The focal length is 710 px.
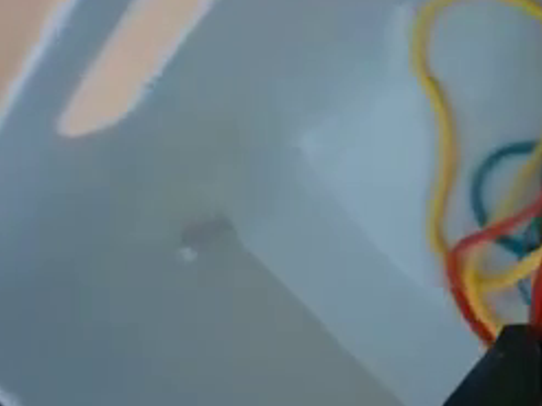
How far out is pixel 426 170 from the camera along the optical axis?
180 mm

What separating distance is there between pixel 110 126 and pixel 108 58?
0.222ft

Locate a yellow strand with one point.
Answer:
[486,284]

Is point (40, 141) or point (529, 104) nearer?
point (40, 141)

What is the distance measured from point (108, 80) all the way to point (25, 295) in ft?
0.26

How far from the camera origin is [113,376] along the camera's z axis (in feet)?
0.53

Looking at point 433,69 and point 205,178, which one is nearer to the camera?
point 433,69

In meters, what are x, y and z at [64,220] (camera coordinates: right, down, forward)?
(-0.042, 0.004, 0.164)

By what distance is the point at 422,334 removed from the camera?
19.4 centimetres

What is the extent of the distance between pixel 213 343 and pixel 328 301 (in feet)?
0.12

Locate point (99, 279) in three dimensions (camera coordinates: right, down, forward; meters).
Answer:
(-0.037, 0.018, 0.174)

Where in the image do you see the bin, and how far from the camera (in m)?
[137,161], 0.174 m

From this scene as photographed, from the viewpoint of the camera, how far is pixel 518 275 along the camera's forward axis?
0.17m

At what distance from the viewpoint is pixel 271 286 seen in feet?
0.68

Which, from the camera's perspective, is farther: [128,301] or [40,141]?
[128,301]

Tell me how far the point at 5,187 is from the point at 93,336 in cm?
3.9

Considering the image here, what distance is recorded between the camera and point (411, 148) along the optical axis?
0.18m

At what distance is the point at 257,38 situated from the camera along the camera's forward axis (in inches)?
6.61

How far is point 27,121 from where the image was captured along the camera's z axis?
13.4cm
